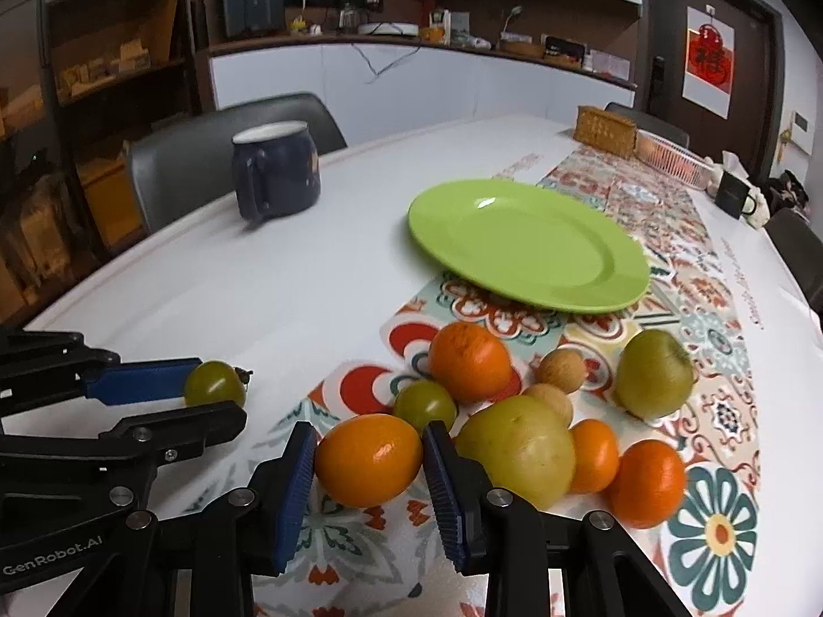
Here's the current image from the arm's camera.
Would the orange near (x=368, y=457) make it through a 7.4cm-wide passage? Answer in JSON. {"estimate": true}
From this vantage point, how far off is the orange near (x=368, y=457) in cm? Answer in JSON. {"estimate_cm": 10.3}
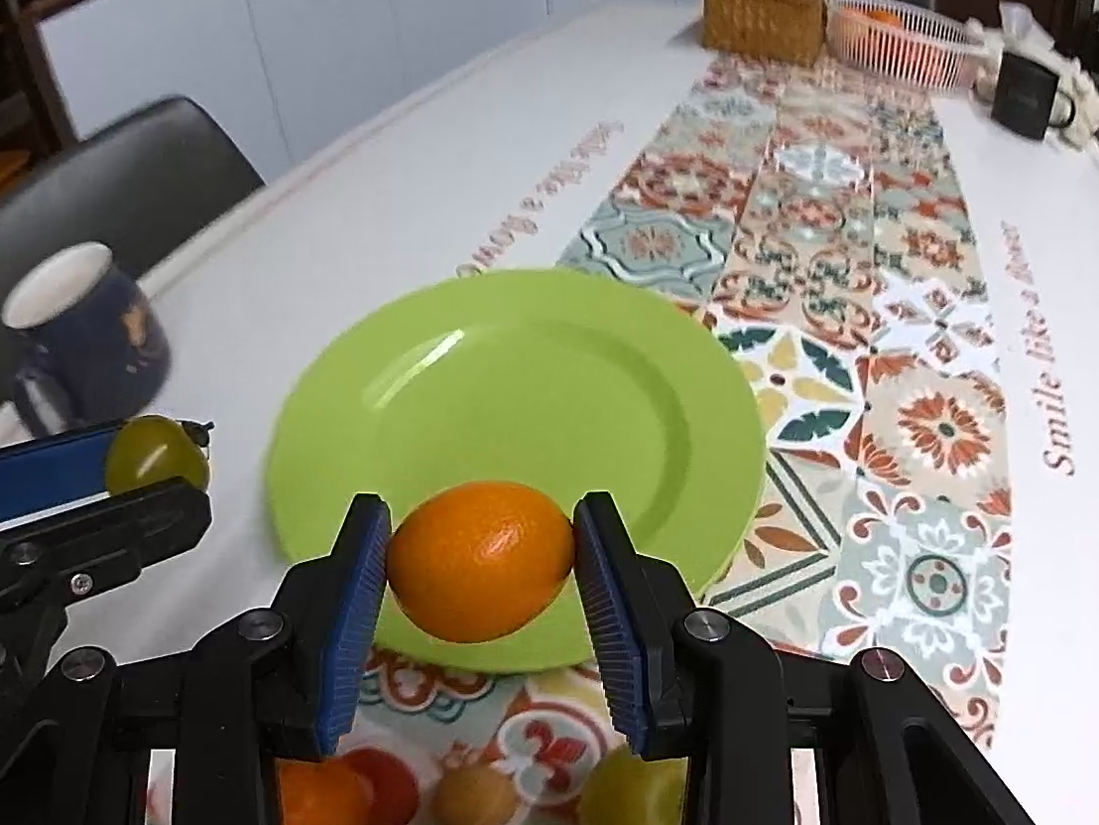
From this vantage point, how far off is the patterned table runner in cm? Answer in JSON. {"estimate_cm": 40.2}
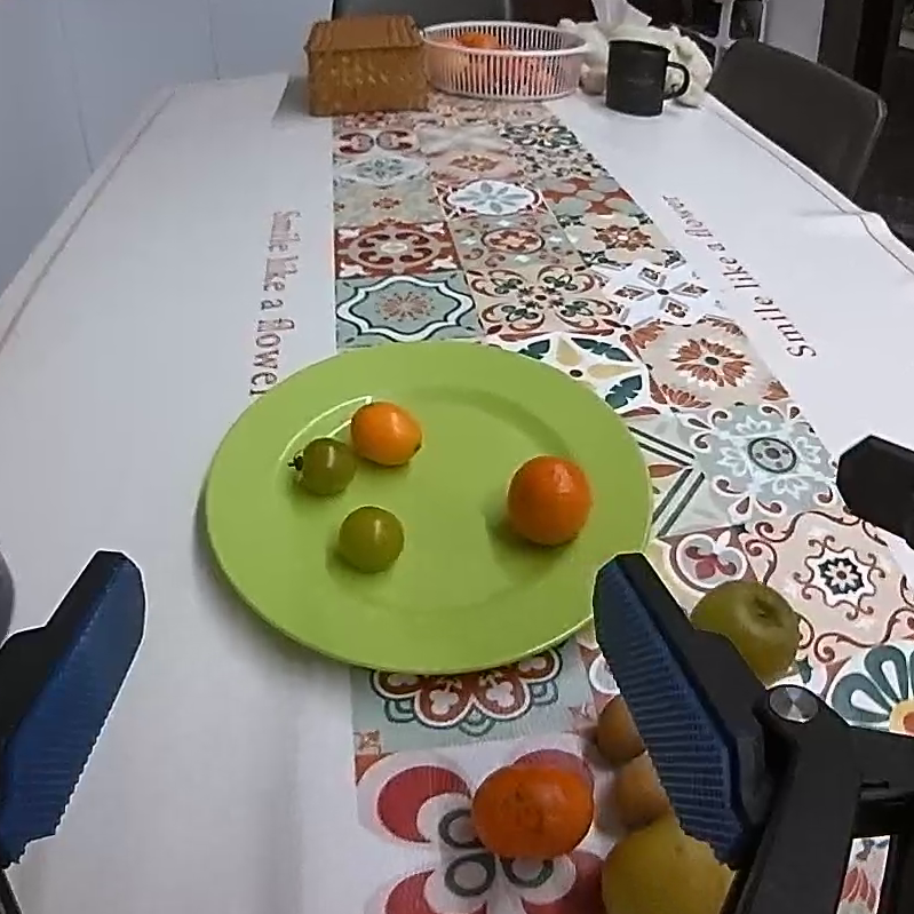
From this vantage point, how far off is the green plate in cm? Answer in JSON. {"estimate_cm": 29.8}
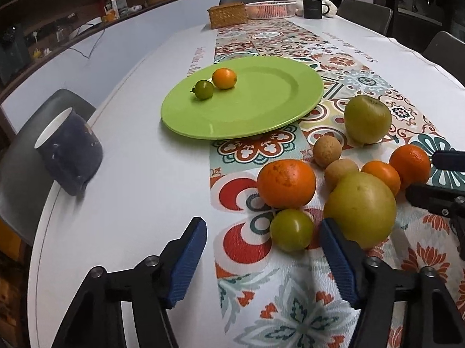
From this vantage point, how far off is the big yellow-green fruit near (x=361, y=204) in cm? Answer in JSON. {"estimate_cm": 10.6}
